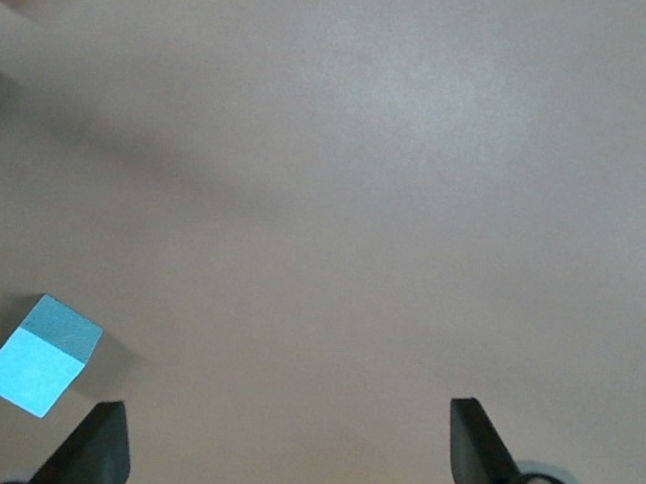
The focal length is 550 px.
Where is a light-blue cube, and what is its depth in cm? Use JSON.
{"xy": [47, 351], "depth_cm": 42.5}
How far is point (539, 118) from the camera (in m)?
0.487
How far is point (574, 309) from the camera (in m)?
0.543
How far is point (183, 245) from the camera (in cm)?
47.6
